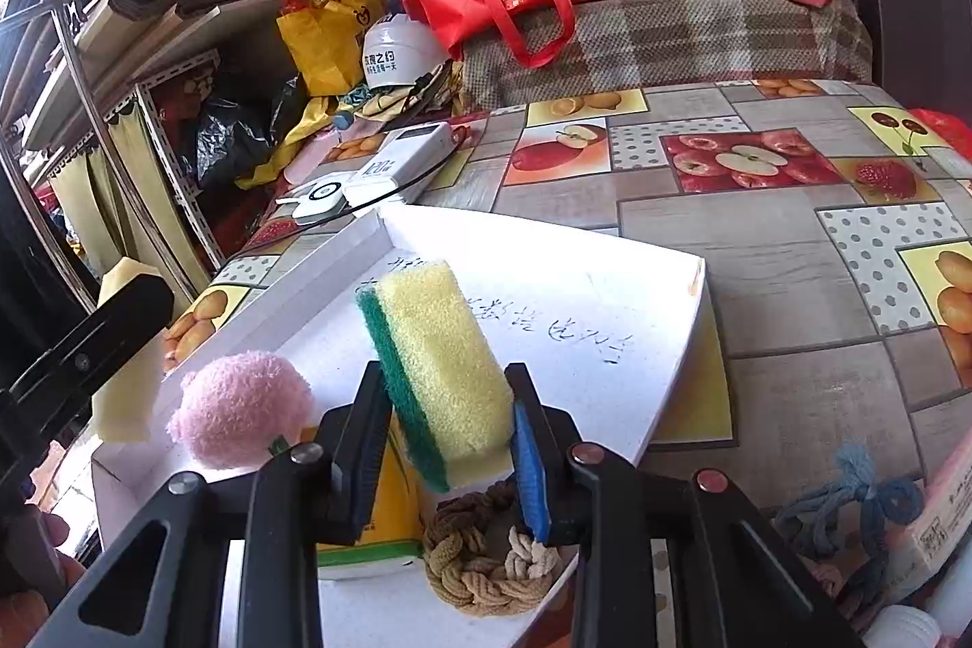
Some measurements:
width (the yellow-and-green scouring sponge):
1in
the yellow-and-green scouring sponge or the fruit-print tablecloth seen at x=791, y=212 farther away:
The fruit-print tablecloth
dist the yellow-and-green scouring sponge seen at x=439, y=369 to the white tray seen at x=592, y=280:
6in
